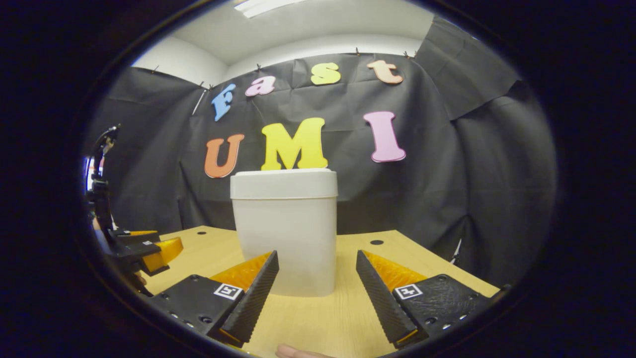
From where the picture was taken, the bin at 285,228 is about 9.5 in away.
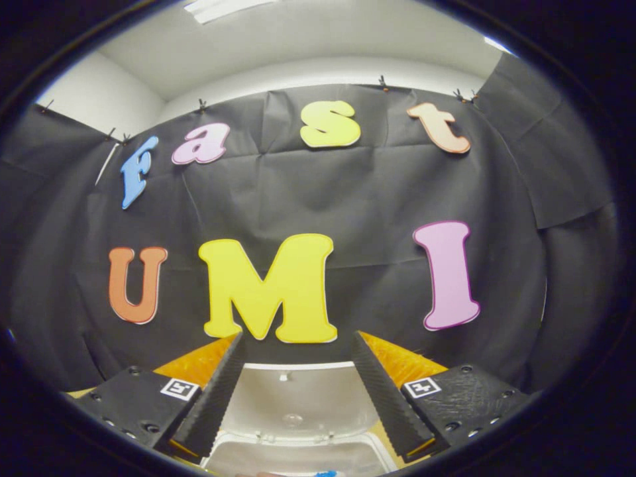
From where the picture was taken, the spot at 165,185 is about 21.9 in away.
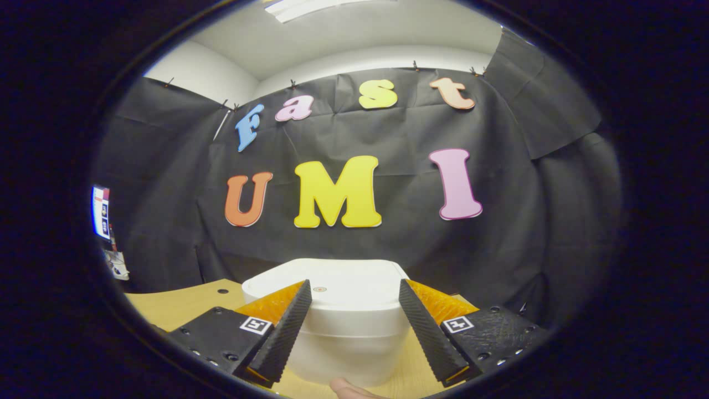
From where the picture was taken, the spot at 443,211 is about 22.1 in away.
